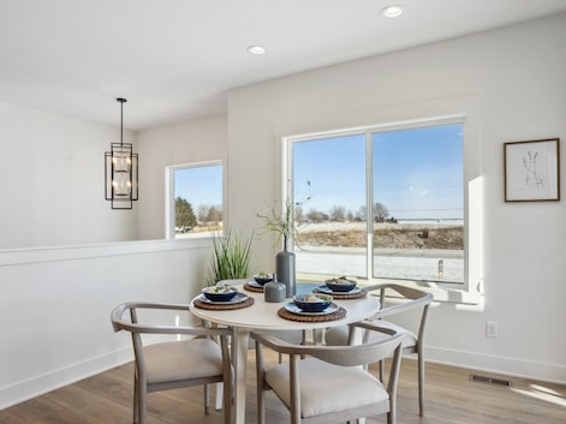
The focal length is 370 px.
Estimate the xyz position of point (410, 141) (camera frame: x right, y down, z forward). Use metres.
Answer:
(1.09, -0.60, 3.17)

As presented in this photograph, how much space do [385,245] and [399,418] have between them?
1.48 metres

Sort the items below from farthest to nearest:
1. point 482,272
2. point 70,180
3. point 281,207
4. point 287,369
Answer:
point 70,180, point 281,207, point 482,272, point 287,369

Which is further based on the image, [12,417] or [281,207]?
[281,207]

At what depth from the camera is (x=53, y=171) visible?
4840mm

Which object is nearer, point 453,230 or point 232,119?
point 453,230

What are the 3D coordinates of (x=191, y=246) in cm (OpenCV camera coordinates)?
(-97, 38, 403)

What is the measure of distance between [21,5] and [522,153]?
3532 millimetres

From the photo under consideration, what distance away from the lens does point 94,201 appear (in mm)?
5283

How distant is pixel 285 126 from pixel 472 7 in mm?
1825

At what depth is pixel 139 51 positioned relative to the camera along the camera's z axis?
10.4 feet

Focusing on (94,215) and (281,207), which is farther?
(94,215)

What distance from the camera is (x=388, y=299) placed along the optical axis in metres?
3.18

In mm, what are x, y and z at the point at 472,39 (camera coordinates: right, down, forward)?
(1470, -1333, 2877)

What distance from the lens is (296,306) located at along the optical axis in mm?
1849

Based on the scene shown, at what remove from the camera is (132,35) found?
2896mm

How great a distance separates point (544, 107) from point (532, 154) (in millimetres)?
335

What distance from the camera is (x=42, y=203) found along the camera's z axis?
15.5 feet

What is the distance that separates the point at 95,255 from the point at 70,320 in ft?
1.71

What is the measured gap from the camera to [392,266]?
3258 millimetres

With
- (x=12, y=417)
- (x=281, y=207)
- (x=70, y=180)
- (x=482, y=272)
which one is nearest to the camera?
(x=12, y=417)

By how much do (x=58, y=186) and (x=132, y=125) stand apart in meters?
1.35

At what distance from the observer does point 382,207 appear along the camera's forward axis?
3304 mm
